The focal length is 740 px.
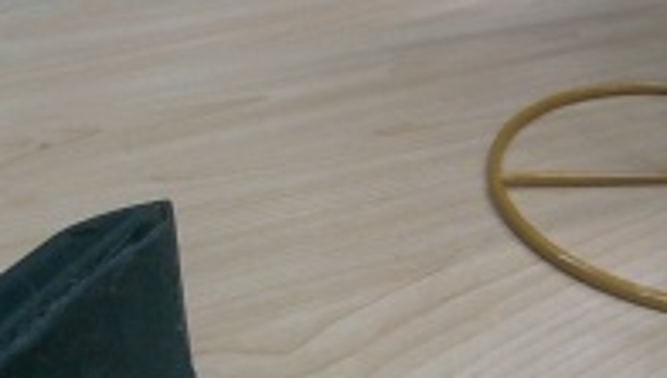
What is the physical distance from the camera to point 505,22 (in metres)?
0.414

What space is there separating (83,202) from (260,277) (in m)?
0.084

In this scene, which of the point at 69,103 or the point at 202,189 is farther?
the point at 69,103

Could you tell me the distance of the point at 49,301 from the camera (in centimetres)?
7.3

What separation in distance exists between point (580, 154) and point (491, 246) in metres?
0.072

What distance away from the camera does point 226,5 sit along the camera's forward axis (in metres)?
0.460

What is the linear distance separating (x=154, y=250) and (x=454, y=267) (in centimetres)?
16.5

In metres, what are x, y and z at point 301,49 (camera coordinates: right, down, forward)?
(-0.015, -0.073, 0.396)

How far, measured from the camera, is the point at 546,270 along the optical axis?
233 mm

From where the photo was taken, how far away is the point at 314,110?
33.9cm

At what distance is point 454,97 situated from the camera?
0.340m

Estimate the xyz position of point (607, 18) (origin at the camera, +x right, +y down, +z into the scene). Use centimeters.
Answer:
(15.8, -9.9, 41.0)

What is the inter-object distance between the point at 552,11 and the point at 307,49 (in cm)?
14.8

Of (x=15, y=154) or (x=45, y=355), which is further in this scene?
(x=15, y=154)

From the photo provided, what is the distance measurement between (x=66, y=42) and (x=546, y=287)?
0.996 feet

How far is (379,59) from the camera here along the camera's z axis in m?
0.379

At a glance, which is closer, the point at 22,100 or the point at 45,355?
the point at 45,355

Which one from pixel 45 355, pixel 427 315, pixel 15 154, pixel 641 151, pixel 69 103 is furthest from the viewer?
pixel 69 103

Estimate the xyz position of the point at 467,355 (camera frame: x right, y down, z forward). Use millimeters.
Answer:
(39, 48, 207)

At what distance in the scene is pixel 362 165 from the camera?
297 millimetres

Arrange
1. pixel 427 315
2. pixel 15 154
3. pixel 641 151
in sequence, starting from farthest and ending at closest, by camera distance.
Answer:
pixel 15 154 → pixel 641 151 → pixel 427 315

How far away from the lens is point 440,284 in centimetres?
23.3

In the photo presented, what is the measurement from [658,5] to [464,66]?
15.2cm
